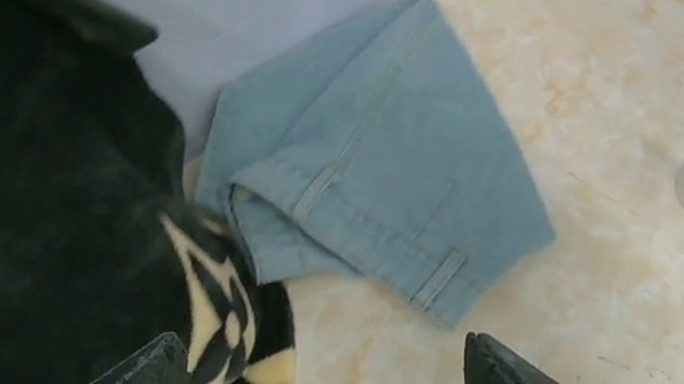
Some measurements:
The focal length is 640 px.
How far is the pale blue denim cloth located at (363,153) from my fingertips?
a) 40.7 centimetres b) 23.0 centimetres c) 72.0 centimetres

a

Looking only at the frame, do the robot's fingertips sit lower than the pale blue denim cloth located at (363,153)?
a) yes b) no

a

